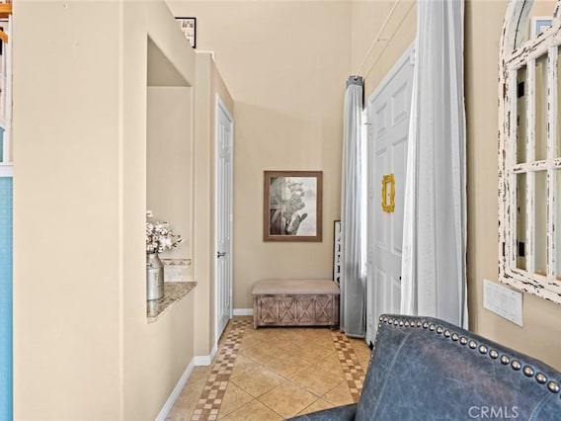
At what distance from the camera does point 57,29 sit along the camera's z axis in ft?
5.29

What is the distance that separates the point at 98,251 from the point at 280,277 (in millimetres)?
2992

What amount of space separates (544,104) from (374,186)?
7.08ft

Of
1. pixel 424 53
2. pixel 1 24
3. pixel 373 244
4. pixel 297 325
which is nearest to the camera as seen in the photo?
pixel 424 53

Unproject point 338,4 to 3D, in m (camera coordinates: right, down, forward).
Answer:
(0.76, -2.69, 4.37)

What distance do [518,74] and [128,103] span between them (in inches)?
67.3

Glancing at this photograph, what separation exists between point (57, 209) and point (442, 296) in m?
1.83

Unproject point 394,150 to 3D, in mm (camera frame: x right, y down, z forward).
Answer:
(919, -480, 2673)

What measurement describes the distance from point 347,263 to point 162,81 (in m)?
2.51

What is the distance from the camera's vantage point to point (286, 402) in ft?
7.84

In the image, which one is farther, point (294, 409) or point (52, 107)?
point (294, 409)

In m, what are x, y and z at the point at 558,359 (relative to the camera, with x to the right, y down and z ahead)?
(0.89, 0.48, 1.05)

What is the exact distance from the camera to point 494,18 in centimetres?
136

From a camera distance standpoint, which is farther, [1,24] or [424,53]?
[1,24]

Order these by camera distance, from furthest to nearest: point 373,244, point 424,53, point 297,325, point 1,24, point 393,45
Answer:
1. point 297,325
2. point 373,244
3. point 393,45
4. point 1,24
5. point 424,53

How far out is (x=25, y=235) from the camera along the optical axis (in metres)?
1.62

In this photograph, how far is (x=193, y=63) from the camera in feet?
9.57

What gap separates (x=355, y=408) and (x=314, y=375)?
1697 mm

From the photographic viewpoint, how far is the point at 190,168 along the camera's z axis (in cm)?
295

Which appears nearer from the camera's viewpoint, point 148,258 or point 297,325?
point 148,258

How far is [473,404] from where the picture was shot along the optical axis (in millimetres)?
820

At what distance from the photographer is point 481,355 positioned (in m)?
0.89

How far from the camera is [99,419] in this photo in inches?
64.8
